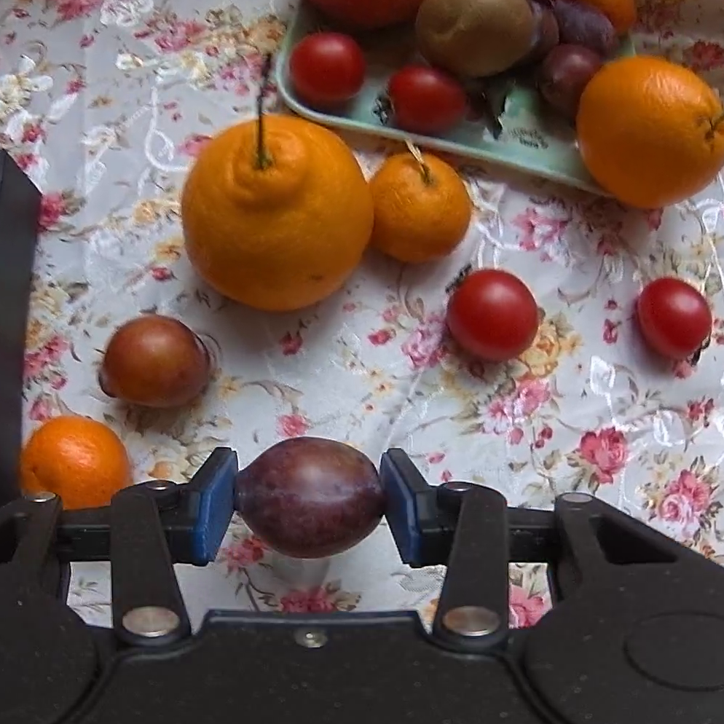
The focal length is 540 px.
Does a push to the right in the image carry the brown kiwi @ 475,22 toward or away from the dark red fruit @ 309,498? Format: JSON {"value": "away from"}
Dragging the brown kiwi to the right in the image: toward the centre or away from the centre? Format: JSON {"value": "away from the centre"}
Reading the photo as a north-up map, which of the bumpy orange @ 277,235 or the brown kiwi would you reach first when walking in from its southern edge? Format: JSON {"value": "the bumpy orange"}
